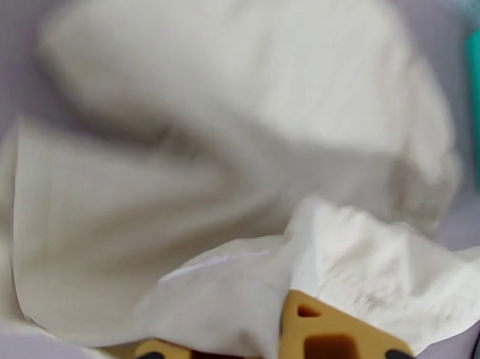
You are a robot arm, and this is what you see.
For alignment with the cloth at <83, 220>, what lateral step should the arm take? No need to be exact. Answer in a sentence.
My estimate is 11 cm to the left.
How far in front of the end effector tip, along its axis, is the cloth at <83, 220>? No need to be exact. Tell me briefly.
Around 11 cm forward.
